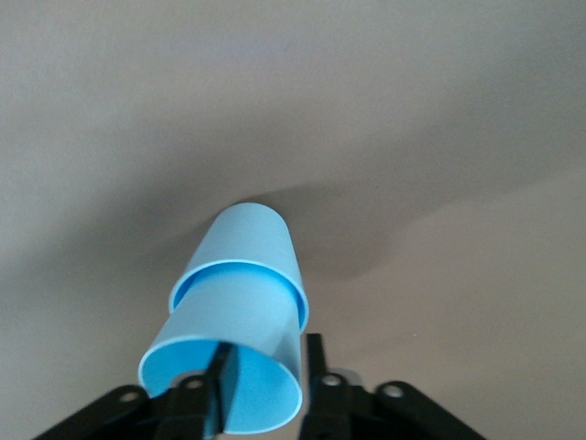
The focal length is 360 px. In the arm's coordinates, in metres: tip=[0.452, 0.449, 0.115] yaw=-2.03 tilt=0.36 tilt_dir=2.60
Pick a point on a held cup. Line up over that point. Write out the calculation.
Held cup: pixel (240, 343)
Where the gripper would land: (284, 230)
Error right in the picture ~ -0.010 m
Error up in the picture ~ 0.025 m (as if seen from straight overhead; perspective puts the point's pixel below the landing spot)
Picture right, in the arm's axes = (cos(yaw), sin(yaw)) = (cos(-2.03), sin(-2.03)) = (-0.443, -0.896)
Picture up, in the arm's axes = (-sin(yaw), cos(yaw)) = (0.896, -0.443)
Move = error right * picture right + error up * picture up = -0.010 * (-0.443, -0.896) + 0.025 * (0.896, -0.443) = (0.027, -0.002) m
New position = tip + move = (0.452, 0.449) + (0.027, -0.002) = (0.479, 0.447) m
Distance to move = sqrt(0.027**2 + (-0.002)**2) = 0.027 m
Already lined up (within 0.02 m)? 0.027 >= 0.02, so no
